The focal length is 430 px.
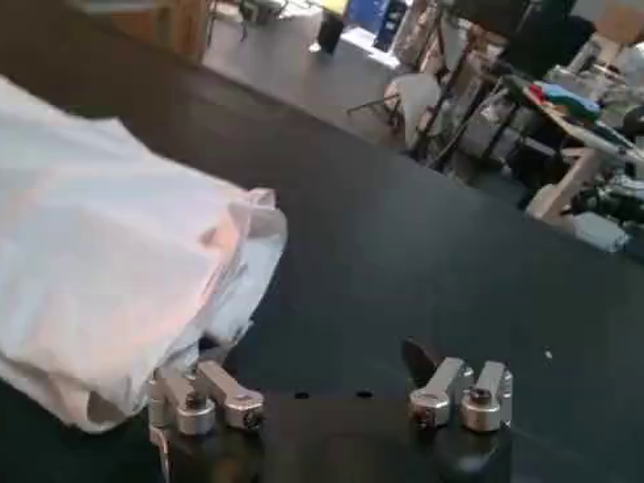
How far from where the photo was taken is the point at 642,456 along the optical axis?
0.322 metres

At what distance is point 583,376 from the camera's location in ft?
1.226

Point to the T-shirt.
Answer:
(40, 248)

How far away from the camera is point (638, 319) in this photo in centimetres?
49.9

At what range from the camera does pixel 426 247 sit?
45.0cm

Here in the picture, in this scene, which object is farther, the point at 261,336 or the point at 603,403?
the point at 603,403

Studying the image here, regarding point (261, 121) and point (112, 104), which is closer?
point (112, 104)

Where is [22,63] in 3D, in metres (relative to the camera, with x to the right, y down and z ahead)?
(-0.325, -0.193, 0.448)

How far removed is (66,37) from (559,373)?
0.673m

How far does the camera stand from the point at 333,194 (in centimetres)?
46.6

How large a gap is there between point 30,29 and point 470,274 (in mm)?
604

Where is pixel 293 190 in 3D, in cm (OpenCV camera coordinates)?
(-3.0, -5.1, 43.8)

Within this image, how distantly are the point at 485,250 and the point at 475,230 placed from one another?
39mm

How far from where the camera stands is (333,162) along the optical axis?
530 mm

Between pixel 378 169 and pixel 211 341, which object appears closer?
pixel 211 341

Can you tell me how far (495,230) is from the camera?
0.548 meters

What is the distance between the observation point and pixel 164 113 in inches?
18.57

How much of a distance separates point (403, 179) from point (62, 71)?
0.423m
